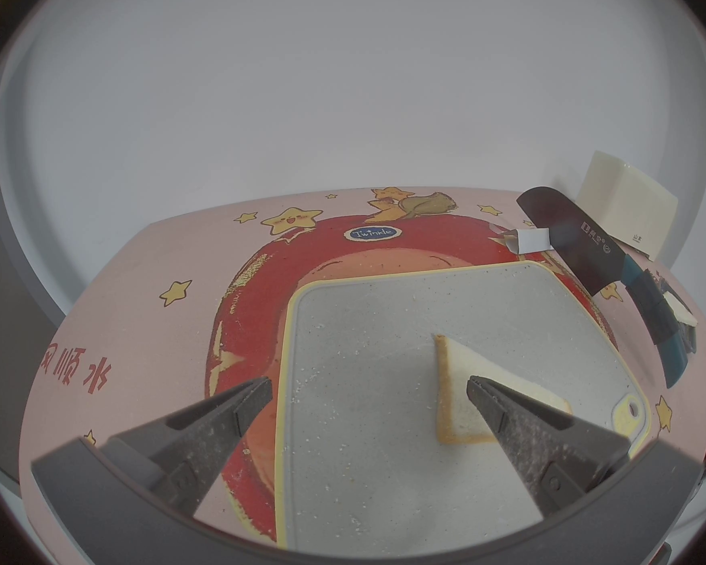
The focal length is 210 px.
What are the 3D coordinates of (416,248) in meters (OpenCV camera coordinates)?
(0.067, -0.036, 0.214)

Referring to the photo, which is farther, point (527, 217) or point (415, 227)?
point (527, 217)

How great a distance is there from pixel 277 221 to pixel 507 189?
0.489 metres

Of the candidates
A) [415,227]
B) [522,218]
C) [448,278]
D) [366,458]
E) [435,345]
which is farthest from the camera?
[522,218]

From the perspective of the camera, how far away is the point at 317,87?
25.1 centimetres

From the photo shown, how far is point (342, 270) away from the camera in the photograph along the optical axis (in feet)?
0.625

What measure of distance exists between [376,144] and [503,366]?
36.3 cm

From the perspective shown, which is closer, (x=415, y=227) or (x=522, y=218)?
(x=415, y=227)

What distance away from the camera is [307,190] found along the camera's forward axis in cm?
36.2

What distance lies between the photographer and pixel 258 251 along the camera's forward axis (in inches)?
8.73

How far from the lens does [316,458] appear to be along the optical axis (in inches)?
3.22

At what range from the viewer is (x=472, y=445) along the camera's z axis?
0.079 metres

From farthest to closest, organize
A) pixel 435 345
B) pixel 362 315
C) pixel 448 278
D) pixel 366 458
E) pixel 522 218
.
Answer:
pixel 522 218
pixel 448 278
pixel 362 315
pixel 435 345
pixel 366 458

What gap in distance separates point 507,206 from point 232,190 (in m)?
0.506

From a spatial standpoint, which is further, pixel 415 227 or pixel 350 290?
pixel 415 227

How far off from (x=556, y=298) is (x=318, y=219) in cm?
28.3

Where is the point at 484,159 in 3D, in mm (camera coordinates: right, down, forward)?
(265, -252, 346)

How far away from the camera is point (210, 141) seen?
27.6 centimetres

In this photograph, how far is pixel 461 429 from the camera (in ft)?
0.252

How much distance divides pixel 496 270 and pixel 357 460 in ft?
0.634

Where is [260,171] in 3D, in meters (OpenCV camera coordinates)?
(-0.164, -0.192, 0.326)

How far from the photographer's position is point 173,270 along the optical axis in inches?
8.10

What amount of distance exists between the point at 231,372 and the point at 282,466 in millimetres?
65
